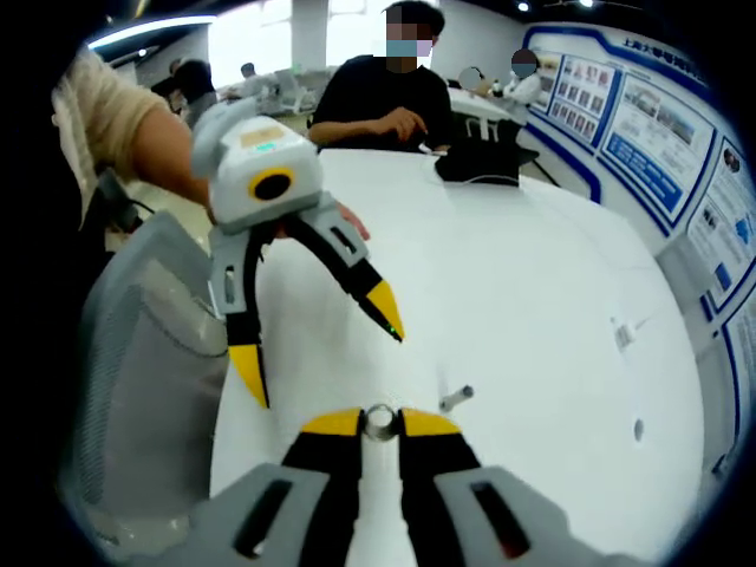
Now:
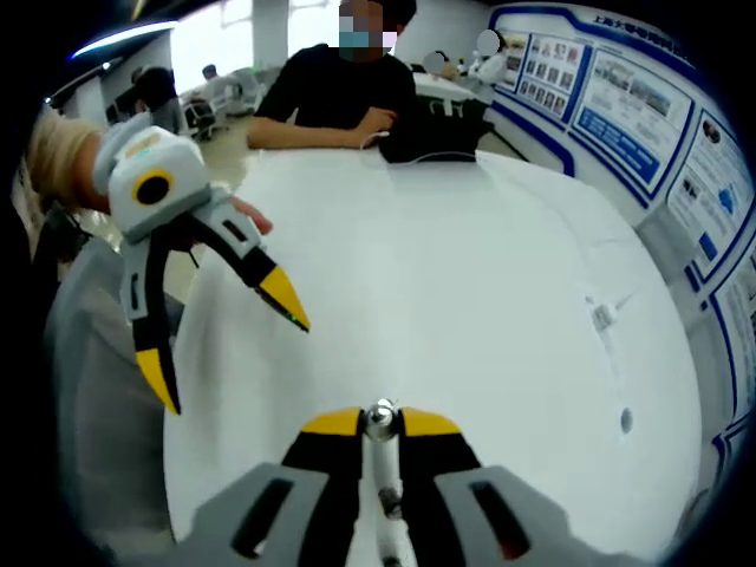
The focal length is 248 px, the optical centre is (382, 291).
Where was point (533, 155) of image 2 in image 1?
[562, 178]
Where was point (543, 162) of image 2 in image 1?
[572, 186]
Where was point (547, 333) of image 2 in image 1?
[579, 347]
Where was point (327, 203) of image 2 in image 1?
[392, 214]
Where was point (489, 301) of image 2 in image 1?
[535, 315]
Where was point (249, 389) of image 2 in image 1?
[324, 380]
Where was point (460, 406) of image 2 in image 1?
[511, 403]
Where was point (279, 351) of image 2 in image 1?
[355, 346]
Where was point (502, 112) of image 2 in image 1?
[535, 134]
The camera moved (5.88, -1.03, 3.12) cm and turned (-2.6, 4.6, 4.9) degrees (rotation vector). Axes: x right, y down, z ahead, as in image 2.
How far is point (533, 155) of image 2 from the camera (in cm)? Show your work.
In image 1: (562, 178)
Lens distortion: too large to triangulate
Estimated depth ≈ 228.5 cm
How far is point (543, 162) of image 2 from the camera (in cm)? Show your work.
In image 1: (572, 186)
Lens distortion: too large to triangulate
Estimated depth ≈ 213.5 cm
